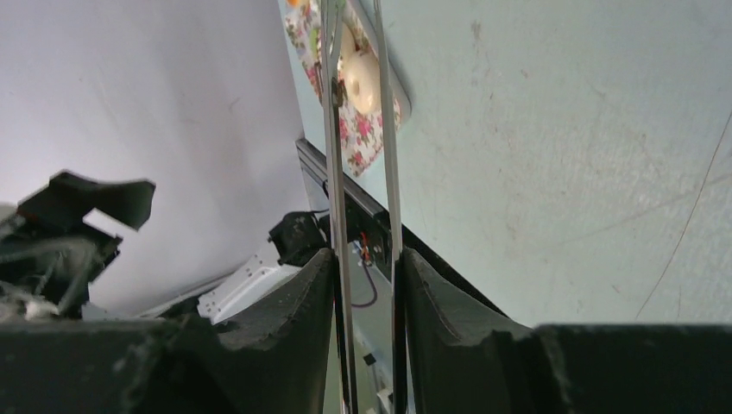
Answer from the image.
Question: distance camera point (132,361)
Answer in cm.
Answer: Approx. 3.2 centimetres.

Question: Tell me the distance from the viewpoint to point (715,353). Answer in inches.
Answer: Approx. 1.3 inches.

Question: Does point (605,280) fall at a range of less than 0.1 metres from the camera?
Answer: No.

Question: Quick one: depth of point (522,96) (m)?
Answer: Approx. 0.271 metres.

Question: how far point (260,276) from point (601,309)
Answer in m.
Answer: Approx. 0.488 metres.

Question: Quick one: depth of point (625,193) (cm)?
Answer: Approx. 22.9 centimetres.

